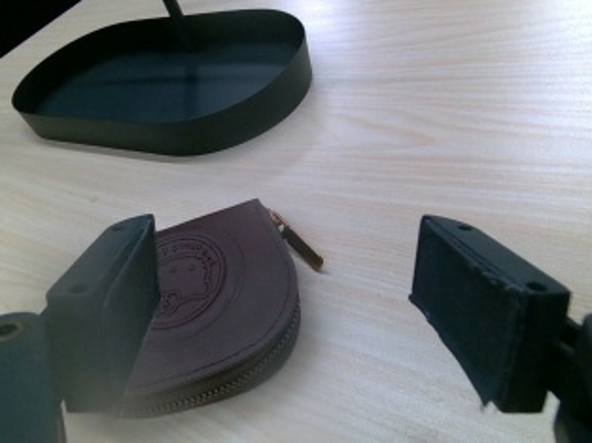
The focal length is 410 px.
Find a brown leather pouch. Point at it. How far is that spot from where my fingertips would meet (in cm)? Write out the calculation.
Where the fingertips would meet: at (283, 239), depth: about 11.2 cm
Brown leather pouch: at (220, 343), depth: about 15.6 cm
Ahead = object depth - fingertip depth = 15.6 - 11.2 = 4.4 cm
Right of the fingertips: about -2.0 cm
Down from the fingertips: about 4.2 cm
Distance = sqrt(ahead^2 + right^2 + down^2) = sqrt(4.4^2 + (-2.0)^2 + 4.2^2) = 6.4 cm
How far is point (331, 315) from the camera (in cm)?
18.0
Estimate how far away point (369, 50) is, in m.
0.316
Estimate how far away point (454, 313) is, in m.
0.082
